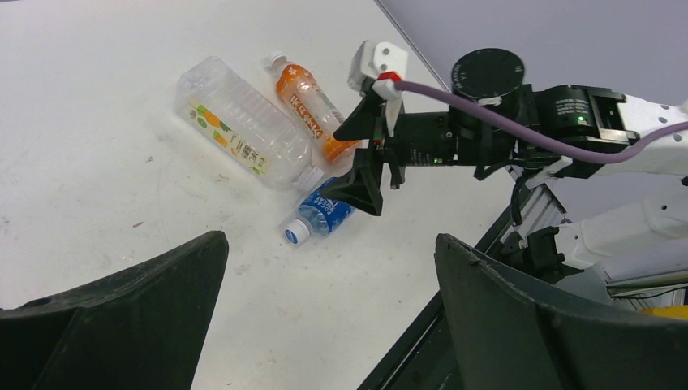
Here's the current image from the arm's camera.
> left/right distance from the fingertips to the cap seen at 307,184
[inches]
1.9 inches to the left
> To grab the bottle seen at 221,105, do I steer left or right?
Left
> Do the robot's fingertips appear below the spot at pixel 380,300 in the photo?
No
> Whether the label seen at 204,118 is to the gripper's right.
No
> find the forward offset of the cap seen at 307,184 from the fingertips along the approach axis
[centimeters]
26.1 centimeters
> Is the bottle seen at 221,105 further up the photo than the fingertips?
Yes
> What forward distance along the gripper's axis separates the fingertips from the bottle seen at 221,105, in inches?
12.2 inches
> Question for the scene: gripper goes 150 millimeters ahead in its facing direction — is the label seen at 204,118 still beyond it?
Yes
